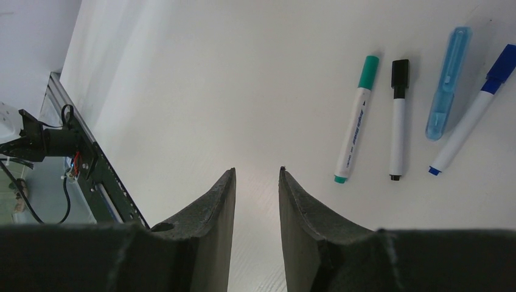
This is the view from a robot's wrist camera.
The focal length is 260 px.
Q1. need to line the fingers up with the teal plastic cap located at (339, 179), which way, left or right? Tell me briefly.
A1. Right, no doubt.

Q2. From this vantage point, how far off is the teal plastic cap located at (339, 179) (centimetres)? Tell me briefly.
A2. Maybe 25.5cm.

